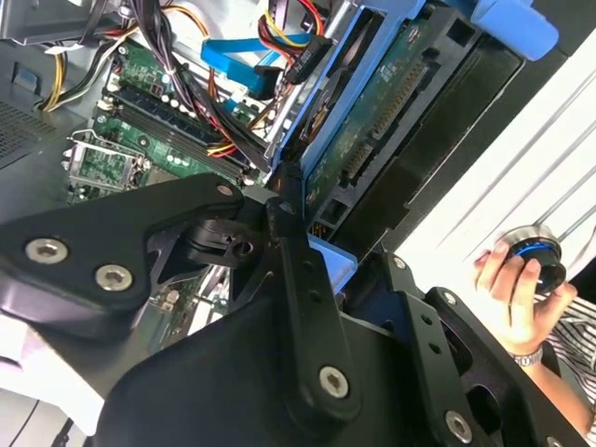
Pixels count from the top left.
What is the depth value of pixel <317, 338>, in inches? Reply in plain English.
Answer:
Seen from the camera, pixel <317, 338> lies at a depth of 2.7 inches.
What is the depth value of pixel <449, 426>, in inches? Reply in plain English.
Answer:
Seen from the camera, pixel <449, 426> lies at a depth of 2.5 inches.
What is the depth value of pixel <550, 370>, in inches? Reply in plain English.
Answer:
Seen from the camera, pixel <550, 370> lies at a depth of 23.0 inches.
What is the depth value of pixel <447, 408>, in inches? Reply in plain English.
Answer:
Seen from the camera, pixel <447, 408> lies at a depth of 2.7 inches.
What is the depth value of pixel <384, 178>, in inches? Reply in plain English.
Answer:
Seen from the camera, pixel <384, 178> lies at a depth of 4.2 inches.
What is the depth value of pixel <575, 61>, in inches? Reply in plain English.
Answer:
Seen from the camera, pixel <575, 61> lies at a depth of 13.2 inches.
